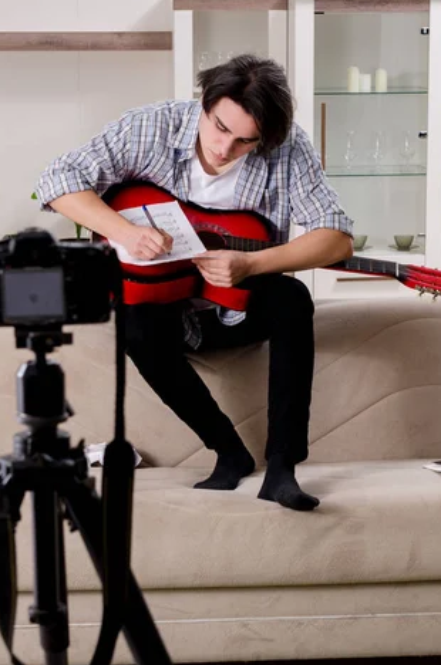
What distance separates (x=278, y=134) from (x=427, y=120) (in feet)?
7.48

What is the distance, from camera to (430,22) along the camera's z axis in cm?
435

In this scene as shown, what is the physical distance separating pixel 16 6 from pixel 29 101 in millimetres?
408

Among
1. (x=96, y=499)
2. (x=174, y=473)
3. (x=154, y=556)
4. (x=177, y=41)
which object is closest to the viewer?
(x=96, y=499)

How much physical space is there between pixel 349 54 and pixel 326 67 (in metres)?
0.11

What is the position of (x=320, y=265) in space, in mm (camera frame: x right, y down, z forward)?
(226, -152, 2423)

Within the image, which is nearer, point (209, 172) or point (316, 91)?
point (209, 172)

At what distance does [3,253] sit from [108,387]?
1.49 m

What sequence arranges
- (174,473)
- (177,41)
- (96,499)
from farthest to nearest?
(177,41) → (174,473) → (96,499)

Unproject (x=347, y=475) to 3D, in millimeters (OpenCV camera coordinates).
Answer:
(277, 311, 2330)

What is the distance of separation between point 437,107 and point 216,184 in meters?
2.24

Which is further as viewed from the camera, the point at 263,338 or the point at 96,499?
the point at 263,338

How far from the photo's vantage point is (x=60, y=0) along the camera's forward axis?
4520mm

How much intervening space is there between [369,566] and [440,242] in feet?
8.38

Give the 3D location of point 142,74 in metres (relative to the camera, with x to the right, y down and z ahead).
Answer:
(-0.34, -1.13, 4.71)

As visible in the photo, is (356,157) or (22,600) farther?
(356,157)

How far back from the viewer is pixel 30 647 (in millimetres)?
2064

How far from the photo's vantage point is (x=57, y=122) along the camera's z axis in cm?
472

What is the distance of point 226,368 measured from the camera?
2544mm

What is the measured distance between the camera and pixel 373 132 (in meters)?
4.46

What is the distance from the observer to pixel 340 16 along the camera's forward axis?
4.33 m

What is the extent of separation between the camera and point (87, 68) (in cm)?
469

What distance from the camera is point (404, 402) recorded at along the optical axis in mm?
2572
